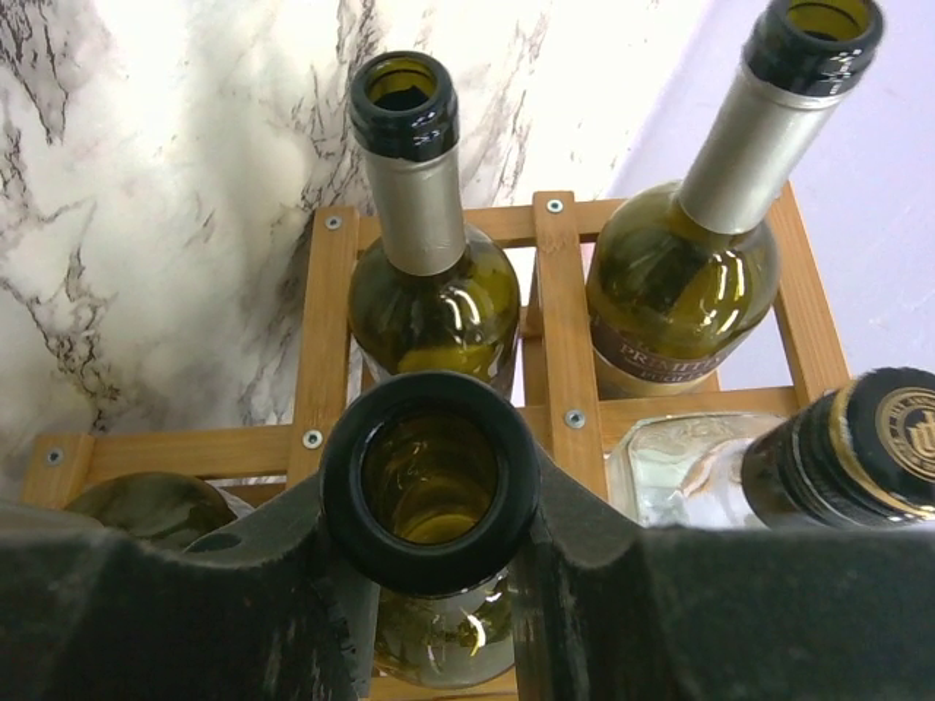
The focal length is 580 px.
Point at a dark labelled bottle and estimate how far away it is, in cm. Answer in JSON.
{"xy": [430, 466], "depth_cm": 11.2}
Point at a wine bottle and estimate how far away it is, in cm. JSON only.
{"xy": [682, 276], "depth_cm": 20.8}
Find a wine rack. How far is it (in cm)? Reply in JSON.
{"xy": [579, 427], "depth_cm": 22.9}
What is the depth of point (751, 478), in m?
0.142
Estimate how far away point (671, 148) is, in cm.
56.6
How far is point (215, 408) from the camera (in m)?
0.312
